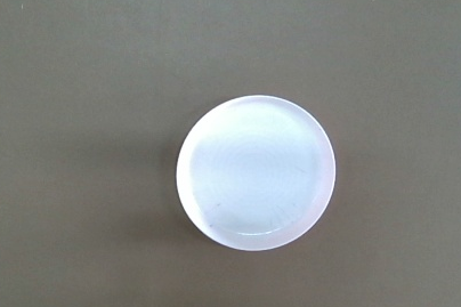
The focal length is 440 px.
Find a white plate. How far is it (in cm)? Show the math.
Pixel: (256, 168)
Edges: (200, 228), (312, 116)
Apparent size = √((312 - 200)² + (228 - 116)²) = 158 px
Real size ≈ 18.5 cm
Distance = focal length × real size / apparent size = 440 × 18.5 / 158 = 51.5 cm
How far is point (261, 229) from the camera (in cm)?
54.6
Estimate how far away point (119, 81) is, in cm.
50.0
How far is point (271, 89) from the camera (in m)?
0.51
